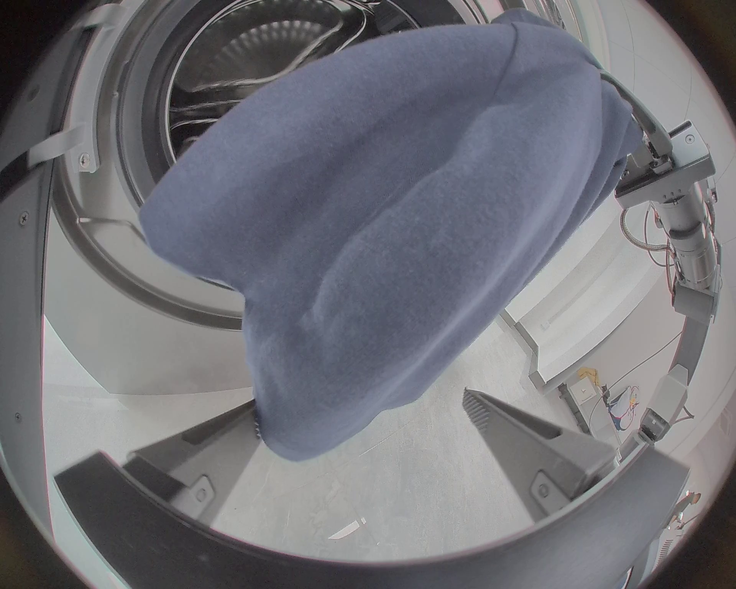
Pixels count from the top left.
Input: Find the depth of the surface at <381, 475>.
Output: Along the camera's viewing axis, the surface at <381, 475> is 366 millimetres out.
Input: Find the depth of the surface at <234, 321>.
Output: Along the camera's viewing axis, the surface at <234, 321> is 207 millimetres out.
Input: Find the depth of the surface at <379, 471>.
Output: Along the camera's viewing axis, the surface at <379, 471> is 370 millimetres out.
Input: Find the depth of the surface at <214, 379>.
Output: Along the camera's viewing axis, the surface at <214, 379> is 277 millimetres out.
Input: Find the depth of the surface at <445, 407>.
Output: Along the camera's viewing axis, the surface at <445, 407> is 631 millimetres out.
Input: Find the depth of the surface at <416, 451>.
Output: Along the camera's viewing axis, the surface at <416, 451> is 455 millimetres out.
